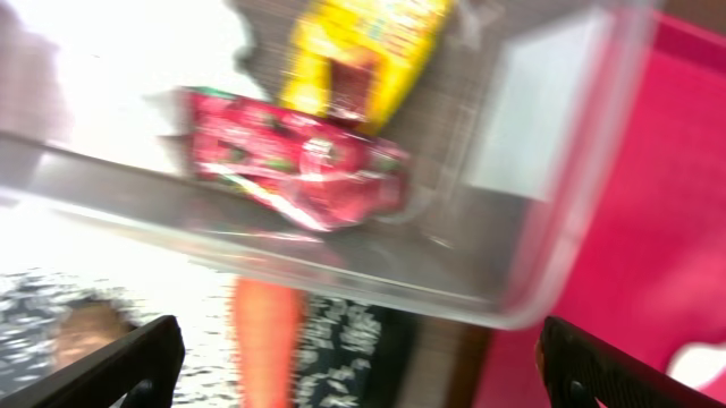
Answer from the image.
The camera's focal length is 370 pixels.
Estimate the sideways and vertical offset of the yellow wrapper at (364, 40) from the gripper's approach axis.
0.1 centimetres right, 6.6 centimetres up

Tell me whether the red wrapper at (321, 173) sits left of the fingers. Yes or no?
yes

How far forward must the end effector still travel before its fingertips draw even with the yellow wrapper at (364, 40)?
12.1 centimetres

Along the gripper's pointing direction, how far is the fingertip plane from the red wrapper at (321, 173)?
9.7 centimetres

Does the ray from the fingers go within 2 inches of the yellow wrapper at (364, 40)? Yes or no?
no

